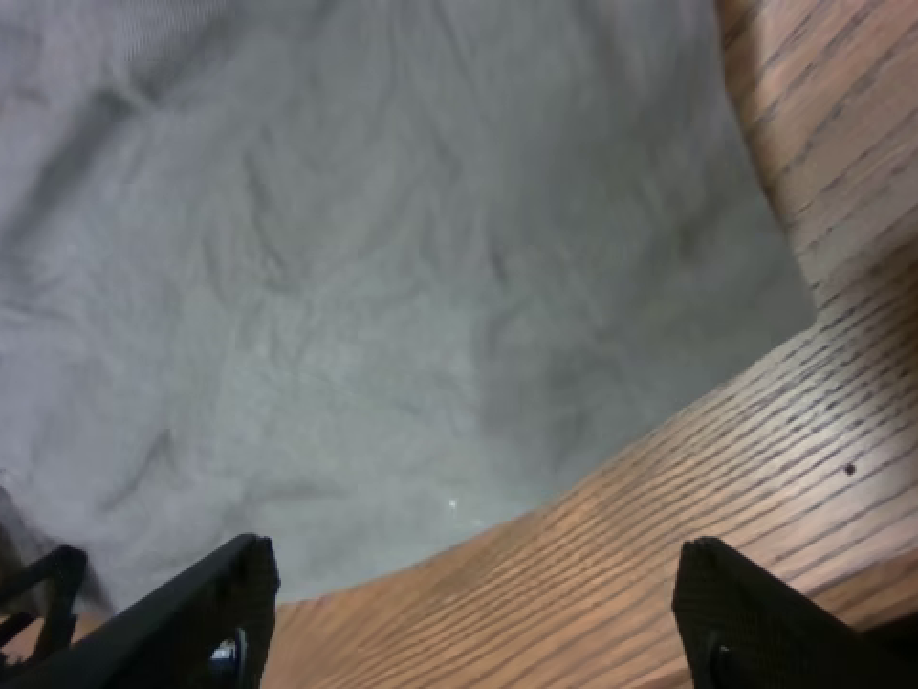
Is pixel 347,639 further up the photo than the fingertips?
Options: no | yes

no

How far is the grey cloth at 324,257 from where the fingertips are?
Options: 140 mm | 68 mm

140 mm

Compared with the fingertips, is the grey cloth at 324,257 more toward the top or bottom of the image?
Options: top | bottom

top

